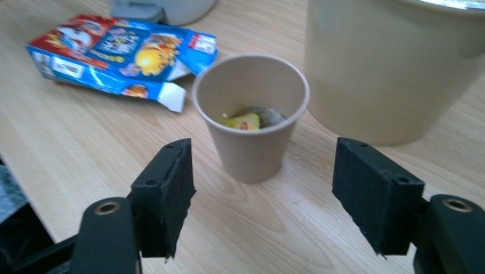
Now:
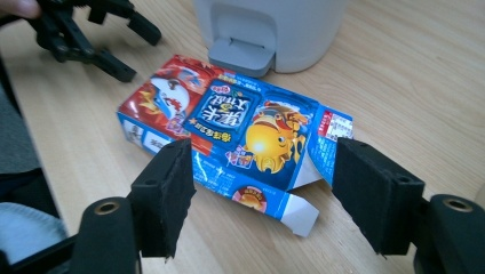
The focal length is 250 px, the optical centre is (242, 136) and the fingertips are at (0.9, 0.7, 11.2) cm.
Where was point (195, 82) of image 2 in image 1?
[96, 29]
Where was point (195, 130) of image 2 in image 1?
[94, 56]
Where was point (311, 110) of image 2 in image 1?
[184, 34]
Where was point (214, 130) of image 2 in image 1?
[109, 55]
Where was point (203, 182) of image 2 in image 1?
[100, 87]
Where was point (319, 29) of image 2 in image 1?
out of view
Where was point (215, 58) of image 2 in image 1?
[115, 15]
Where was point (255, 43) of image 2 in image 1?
[148, 3]
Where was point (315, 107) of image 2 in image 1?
[187, 33]
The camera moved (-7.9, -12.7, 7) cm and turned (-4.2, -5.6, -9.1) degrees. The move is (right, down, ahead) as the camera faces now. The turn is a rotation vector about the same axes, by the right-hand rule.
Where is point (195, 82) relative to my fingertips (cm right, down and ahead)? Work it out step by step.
In image 1: (96, 29)
Lens distortion: small
With the camera's turn undone = (96, 29) rotated by (4.2, 5.6, 9.1) degrees = (142, -8)
Disparity in y = -8 - 82 = -90 px
Pixels from centre = -8 - 136 = -144 px
Depth = (focal length · move down - pixels from centre · move ahead) / disparity = (250 · (-12.7) - (-144) · 7) / (-90) = (-3175 - (-1008)) / (-90) = -2167 / (-90) = 24.1 cm
Right of the camera = (x - centre x) · depth / focal length = (195 - 242) · 24.1 / 250 = -4.5 cm
Down from the camera = (y - centre y) · depth / focal length = (82 - 136) · 24.1 / 250 = -5.2 cm
Offset = (right, down, depth) - fingertips = (-4.5, -5.2, 24.1) - (0.9, 0.7, 11.2) = (-5.4, -5.9, 12.9) cm
Is that point where the fingertips would close? no
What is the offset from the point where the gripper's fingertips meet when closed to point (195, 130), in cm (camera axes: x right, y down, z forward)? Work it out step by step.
In image 1: (94, 56)
Lens distortion: small
With the camera's turn undone = (94, 56) rotated by (4.2, 5.6, 9.1) degrees = (137, 19)
Disparity in y = 19 - 130 = -111 px
Pixels from centre = 19 - 136 = -117 px
Depth = (focal length · move down - pixels from centre · move ahead) / disparity = (250 · (-12.7) - (-117) · 7) / (-111) = (-3175 - (-819)) / (-111) = -2356 / (-111) = 21.2 cm
Right of the camera = (x - centre x) · depth / focal length = (195 - 242) · 21.2 / 250 = -4.0 cm
Down from the camera = (y - centre y) · depth / focal length = (130 - 136) · 21.2 / 250 = -0.5 cm
Offset = (right, down, depth) - fingertips = (-4.0, -0.5, 21.2) - (0.9, 0.7, 11.2) = (-4.9, -1.2, 10.0) cm
Is that point where the fingertips would close? no
